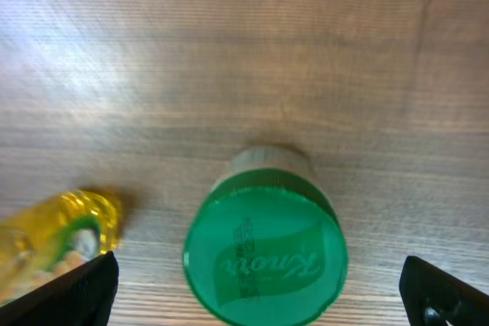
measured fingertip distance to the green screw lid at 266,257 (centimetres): 2.1
